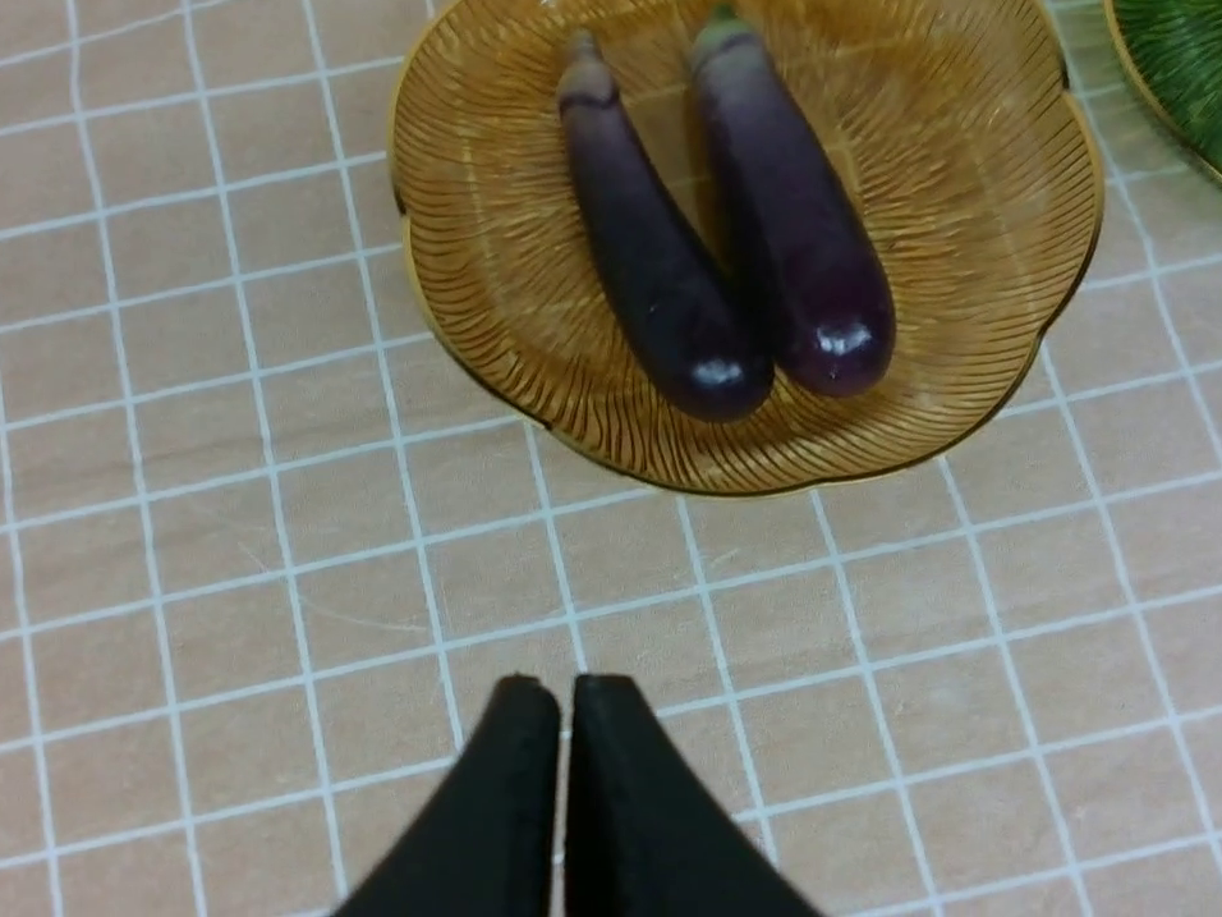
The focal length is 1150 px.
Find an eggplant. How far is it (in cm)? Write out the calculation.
Position in the image: (816, 289)
Edge pixels: (726, 230), (836, 175)
Span in pixels = √((836 − 726)² + (230 − 175)²) = 123 px
Real span ≈ 4.1 cm
Distance from the camera = focal length × real span ÷ span in pixels = 1150 × 4.1 ÷ 123 = 38.3 cm
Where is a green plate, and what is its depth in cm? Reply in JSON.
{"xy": [1218, 72], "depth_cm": 43.8}
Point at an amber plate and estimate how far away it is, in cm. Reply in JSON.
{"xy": [928, 78], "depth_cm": 43.5}
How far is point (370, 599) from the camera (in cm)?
41.1
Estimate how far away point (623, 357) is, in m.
0.424
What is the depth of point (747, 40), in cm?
42.5
